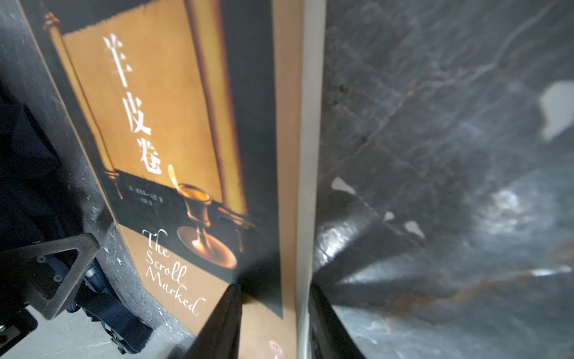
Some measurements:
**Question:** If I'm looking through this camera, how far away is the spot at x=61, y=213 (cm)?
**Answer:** 23.2

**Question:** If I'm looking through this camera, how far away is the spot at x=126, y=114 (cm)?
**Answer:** 8.6

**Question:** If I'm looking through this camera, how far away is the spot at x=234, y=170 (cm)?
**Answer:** 6.8

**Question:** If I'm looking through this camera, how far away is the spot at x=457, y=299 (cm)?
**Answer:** 6.4

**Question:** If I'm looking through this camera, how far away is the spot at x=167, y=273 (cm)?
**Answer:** 13.4

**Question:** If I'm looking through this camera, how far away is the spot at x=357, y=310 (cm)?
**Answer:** 8.6

